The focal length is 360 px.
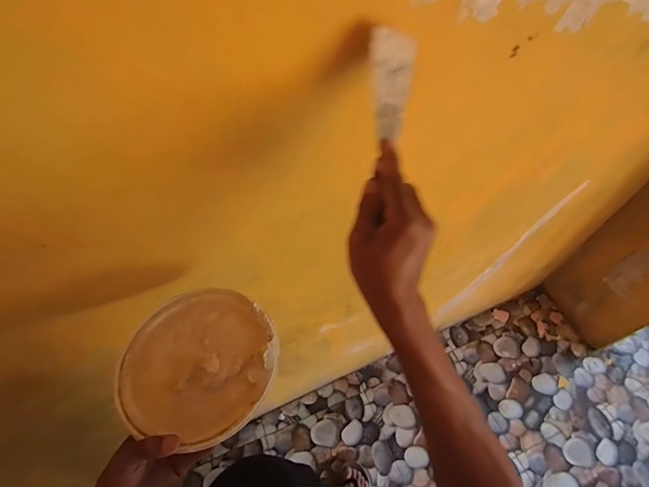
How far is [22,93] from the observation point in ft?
0.86

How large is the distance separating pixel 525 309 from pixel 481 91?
1.43 metres

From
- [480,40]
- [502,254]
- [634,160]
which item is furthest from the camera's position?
[502,254]

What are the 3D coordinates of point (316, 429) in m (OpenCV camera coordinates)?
(-0.030, 0.703, 1.363)

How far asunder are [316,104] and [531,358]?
5.057 feet

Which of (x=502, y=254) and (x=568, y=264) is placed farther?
(x=568, y=264)

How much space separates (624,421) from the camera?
1353mm

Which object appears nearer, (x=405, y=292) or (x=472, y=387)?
(x=405, y=292)

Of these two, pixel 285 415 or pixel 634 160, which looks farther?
pixel 285 415

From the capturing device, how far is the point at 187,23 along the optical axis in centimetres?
25.2

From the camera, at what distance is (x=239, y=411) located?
373 mm

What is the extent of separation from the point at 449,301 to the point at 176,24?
1125mm

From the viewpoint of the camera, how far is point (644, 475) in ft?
4.15

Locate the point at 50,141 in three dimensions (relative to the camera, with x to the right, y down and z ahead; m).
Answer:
(-0.223, -0.083, 0.293)

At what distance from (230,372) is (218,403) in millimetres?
33

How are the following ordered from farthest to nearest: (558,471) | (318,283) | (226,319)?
(558,471) > (318,283) > (226,319)

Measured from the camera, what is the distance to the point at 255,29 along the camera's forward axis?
0.895 ft

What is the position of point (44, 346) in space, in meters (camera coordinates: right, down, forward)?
(-0.426, 0.157, 0.548)

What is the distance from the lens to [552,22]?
15.53 inches

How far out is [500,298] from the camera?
1536mm

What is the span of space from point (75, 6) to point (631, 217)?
142.8cm

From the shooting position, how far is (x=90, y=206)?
33.4 centimetres

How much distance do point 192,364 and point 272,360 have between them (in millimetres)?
94
